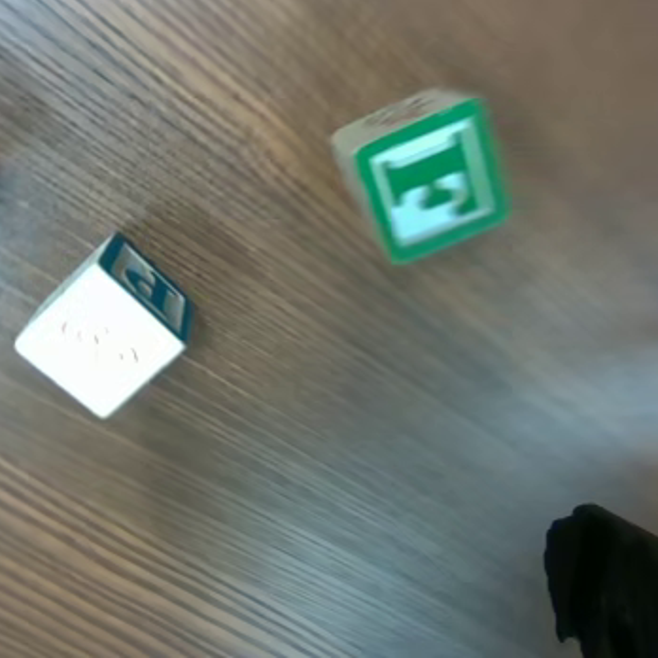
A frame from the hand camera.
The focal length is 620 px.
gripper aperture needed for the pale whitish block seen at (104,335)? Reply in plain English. Somewhere near 0.040 meters.
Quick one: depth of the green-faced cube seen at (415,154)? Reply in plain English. Roughly 0.134 meters from the viewpoint.
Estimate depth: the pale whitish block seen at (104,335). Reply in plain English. 0.148 meters or so.
